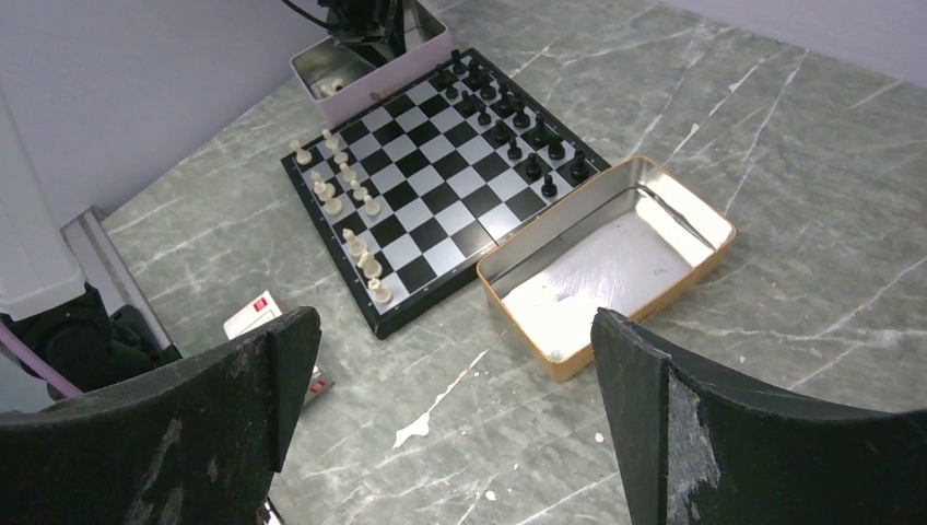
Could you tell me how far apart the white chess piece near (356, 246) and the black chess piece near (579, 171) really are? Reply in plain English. Measured point to point, the white chess piece near (356, 246) and the black chess piece near (579, 171) are 23.4 cm apart.
